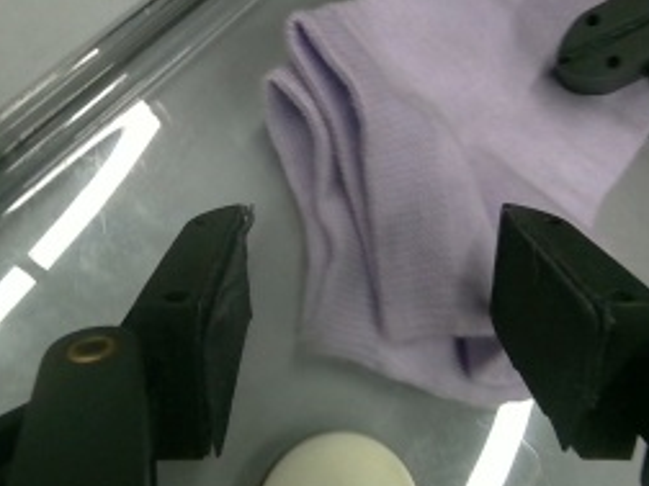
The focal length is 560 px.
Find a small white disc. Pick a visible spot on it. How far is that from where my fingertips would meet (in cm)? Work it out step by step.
Where the fingertips would meet: at (365, 250), depth ≈ 11.4 cm
Small white disc: at (333, 484), depth ≈ 11.0 cm
Forward = object depth - fingertip depth = 11.0 - 11.4 = -0.4 cm
Right of the fingertips ≈ -0.6 cm
Down from the fingertips ≈ 4.6 cm
Distance = √(forward² + right² + down²) = √((-0.4)² + (-0.6)² + 4.6²) = 4.7 cm
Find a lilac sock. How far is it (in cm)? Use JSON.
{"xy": [439, 163], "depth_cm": 10.5}
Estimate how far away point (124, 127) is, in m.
0.12
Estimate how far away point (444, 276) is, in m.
0.10
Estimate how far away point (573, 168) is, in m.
0.14
